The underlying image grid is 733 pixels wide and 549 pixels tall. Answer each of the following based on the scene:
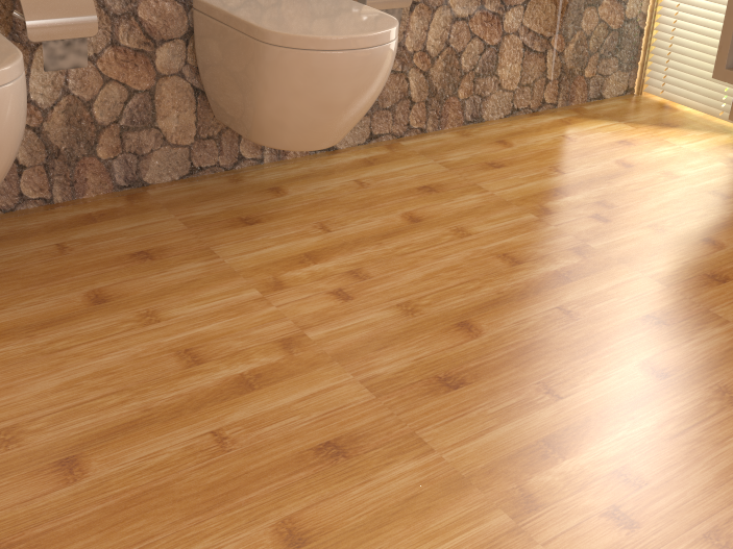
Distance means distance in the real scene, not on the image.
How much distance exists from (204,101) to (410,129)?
2.37 ft

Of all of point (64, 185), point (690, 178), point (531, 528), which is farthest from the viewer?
point (690, 178)

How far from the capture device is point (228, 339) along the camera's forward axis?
6.22ft

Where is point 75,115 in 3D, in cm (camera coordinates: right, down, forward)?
(-72, -40, 233)

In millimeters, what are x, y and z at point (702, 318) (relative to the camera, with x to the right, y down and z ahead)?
(751, 99, 2029)

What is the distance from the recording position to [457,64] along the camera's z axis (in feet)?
9.65

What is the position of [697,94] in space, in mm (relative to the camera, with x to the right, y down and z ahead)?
(1222, -667, 3330)

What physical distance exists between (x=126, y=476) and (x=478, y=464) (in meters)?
0.58

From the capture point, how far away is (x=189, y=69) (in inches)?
96.2

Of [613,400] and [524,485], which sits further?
[613,400]

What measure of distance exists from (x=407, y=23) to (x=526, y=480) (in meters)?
1.66

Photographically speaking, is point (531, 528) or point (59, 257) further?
point (59, 257)

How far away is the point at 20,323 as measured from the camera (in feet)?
6.31

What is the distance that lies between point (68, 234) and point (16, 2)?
0.55m

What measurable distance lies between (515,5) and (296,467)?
1.96 meters

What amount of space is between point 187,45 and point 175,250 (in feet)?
1.86

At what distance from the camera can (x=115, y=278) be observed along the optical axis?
6.88ft

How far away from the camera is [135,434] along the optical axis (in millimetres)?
1620

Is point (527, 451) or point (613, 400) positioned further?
point (613, 400)

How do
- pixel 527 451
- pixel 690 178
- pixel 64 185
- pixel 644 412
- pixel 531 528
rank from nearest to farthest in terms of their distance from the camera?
1. pixel 531 528
2. pixel 527 451
3. pixel 644 412
4. pixel 64 185
5. pixel 690 178

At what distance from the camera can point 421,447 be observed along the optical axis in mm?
1610

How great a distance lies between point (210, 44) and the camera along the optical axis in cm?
233

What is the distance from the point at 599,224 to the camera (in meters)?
2.45
